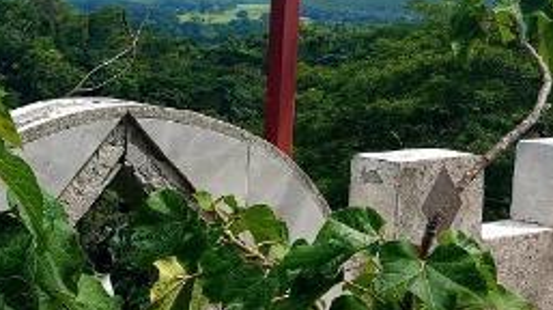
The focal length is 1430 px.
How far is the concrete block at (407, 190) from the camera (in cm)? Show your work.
Endpoints: (348, 196), (483, 196)
Physical size ≈ 37.8 cm
Size in the image = 483 − 348 = 135 px
Distance = focal length × physical size ÷ size in the image = 1430 × 37.8 ÷ 135 = 400.4 cm
